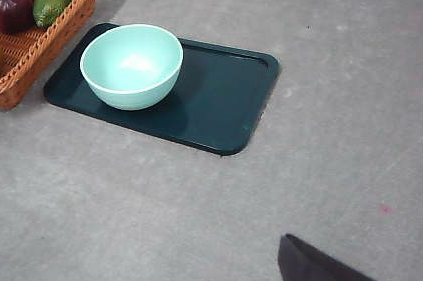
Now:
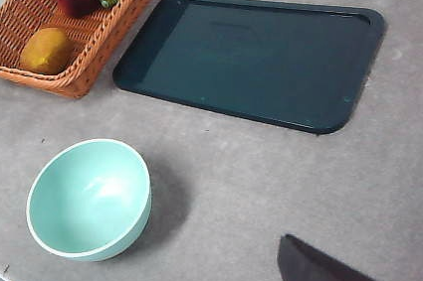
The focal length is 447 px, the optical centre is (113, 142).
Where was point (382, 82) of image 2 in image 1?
[274, 115]
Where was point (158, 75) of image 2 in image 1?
[86, 94]
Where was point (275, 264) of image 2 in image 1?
[181, 265]
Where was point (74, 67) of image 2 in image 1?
[7, 78]
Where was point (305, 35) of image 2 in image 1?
[215, 70]
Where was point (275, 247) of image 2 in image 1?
[182, 250]
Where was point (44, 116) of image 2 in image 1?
out of view
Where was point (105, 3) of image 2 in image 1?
[39, 23]
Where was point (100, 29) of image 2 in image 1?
[34, 46]
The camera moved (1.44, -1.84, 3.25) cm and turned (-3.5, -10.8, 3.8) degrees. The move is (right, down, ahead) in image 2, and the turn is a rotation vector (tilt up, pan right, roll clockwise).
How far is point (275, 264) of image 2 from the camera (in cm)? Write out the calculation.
In image 1: (181, 265)
Lens distortion: small
Corrected for the turn = (181, 265) rotated by (3.5, 10.8, -3.8) degrees = (277, 234)
Shift in y = 234 - 264 = -30 px
Pixels from centre = 234 - 142 = 92 px
Depth = (focal length * move down - pixels from centre * move ahead) / shift = (447 * (-1.84) - 92 * 3.25) / (-30) = (-822.48 - 299) / (-30) = -1121.48 / (-30) = 37.4 cm
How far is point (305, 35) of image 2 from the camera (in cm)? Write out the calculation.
In image 1: (215, 70)
Lens distortion: small
Corrected for the turn = (215, 70) rotated by (3.5, 10.8, -3.8) degrees = (304, 26)
Shift in y = 26 - 35 = -9 px, too small to triangulate
Estimated depth ≈ 48.9 cm
